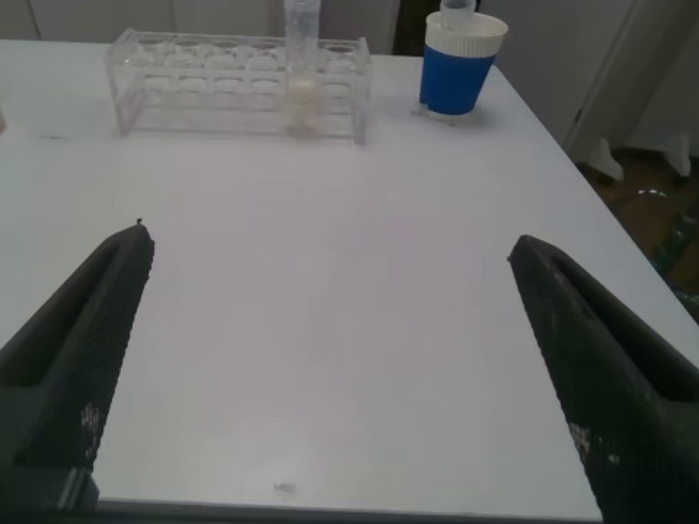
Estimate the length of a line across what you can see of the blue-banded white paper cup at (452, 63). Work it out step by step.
True size: about 6.3 cm
Edge pixels: (424, 61), (489, 67)
Size in the image = sqrt((489 - 424)^2 + (67 - 61)^2) = 65 px
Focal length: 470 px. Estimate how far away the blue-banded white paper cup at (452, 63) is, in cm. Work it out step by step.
Depth = focal length * true size / size in the image = 470 * 6.3 / 65 = 45.6 cm
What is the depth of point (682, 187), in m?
1.62
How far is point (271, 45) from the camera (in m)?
0.47
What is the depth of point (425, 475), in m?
0.22
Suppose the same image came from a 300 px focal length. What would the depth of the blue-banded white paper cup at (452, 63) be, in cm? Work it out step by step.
Depth = focal length * true size / size in the image = 300 * 6.3 / 65 = 29.1 cm
